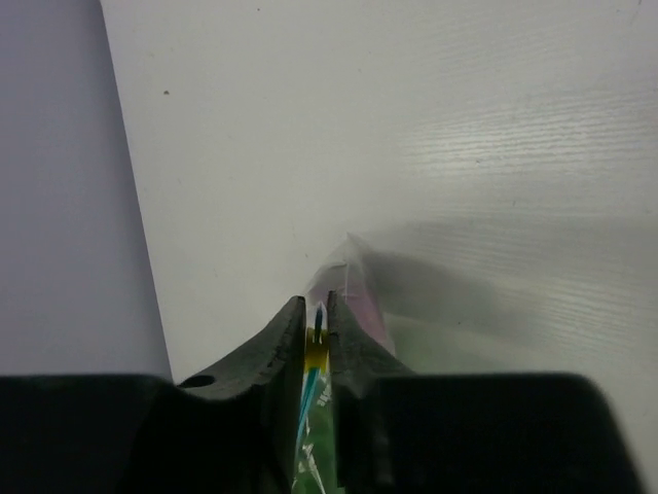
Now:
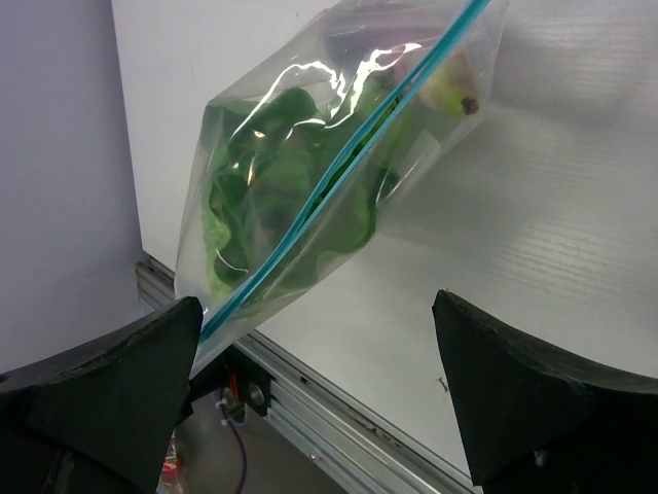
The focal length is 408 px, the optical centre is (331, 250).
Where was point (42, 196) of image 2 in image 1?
hidden
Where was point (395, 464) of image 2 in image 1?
out of view
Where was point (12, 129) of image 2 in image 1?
[45, 342]
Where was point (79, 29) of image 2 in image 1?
[101, 242]
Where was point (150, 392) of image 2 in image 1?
on the gripper
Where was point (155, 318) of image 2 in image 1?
on the gripper
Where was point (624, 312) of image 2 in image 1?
out of view
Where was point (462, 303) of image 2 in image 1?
on the gripper
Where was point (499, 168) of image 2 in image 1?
hidden
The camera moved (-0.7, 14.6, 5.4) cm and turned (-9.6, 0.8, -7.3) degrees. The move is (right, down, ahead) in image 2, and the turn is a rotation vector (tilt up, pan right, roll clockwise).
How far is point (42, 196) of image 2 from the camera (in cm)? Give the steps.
In image 1: hidden, so can't triangulate
Estimated depth ≈ 60.0 cm
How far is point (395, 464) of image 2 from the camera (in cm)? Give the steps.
In image 1: out of view, so can't triangulate
Estimated depth ≈ 37.6 cm
